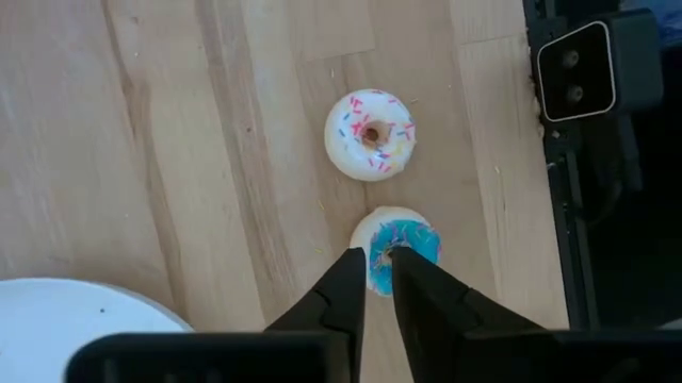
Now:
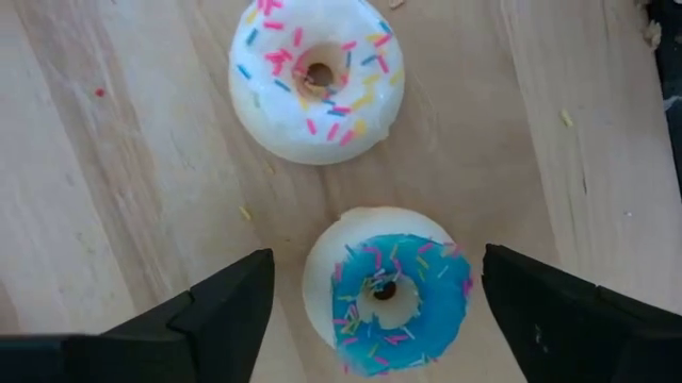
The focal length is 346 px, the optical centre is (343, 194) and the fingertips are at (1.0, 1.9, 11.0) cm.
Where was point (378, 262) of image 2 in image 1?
[395, 233]
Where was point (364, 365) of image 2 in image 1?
[383, 287]
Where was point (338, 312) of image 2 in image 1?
[372, 258]
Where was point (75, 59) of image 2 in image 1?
[238, 110]
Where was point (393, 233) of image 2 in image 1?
[404, 219]
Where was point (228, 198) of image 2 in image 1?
[312, 196]
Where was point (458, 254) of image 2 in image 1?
[435, 232]
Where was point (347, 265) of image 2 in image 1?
[379, 234]
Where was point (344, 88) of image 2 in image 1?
[386, 144]
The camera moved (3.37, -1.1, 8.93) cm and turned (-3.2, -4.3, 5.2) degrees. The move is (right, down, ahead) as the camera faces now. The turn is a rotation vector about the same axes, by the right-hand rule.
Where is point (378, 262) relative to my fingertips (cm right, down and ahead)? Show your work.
In image 1: (395, 233)
Lens distortion: small
Corrected for the turn = (395, 233) rotated by (3.2, 4.3, -5.2) degrees = (424, 208)
Shift in y = 208 - 262 = -54 px
Pixels from centre = 208 - 194 = 14 px
Depth = (focal length · move down - pixels from centre · move ahead) / shift = (346 · (-1.1) - 14 · 8.93) / (-54) = (-380.6 - 125.02) / (-54) = -505.62 / (-54) = 9.4 cm
Right of the camera = (x - centre x) · depth / focal length = (378 - 343) · 9.4 / 346 = 1.0 cm
Down from the camera = (y - centre y) · depth / focal length = (262 - 194) · 9.4 / 346 = 1.8 cm
From the fingertips = (right, down, depth) - fingertips = (1.0, 1.8, 9.4) - (1.0, 1.9, 11.0) = (0.0, -0.1, -1.6) cm
If I closed now, would that point be between the fingertips? yes
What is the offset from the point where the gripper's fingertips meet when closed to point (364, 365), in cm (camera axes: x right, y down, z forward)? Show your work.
In image 1: (383, 287)
Lens distortion: small
Corrected for the turn = (383, 287) rotated by (3.2, 4.3, -5.2) degrees = (416, 262)
Shift in y = 262 - 365 = -103 px
Pixels from centre = 262 - 194 = 68 px
Depth = (focal length · move down - pixels from centre · move ahead) / shift = (346 · (-1.1) - 68 · 8.93) / (-103) = (-380.6 - 607.24) / (-103) = -987.84 / (-103) = 9.6 cm
Right of the camera = (x - centre x) · depth / focal length = (364 - 343) · 9.6 / 346 = 0.6 cm
Down from the camera = (y - centre y) · depth / focal length = (365 - 194) · 9.6 / 346 = 4.7 cm
From the fingertips = (right, down, depth) - fingertips = (0.6, 4.7, 9.6) - (1.0, 1.9, 11.0) = (-0.4, 2.8, -1.4) cm
If I closed now, would that point be between the fingertips? no
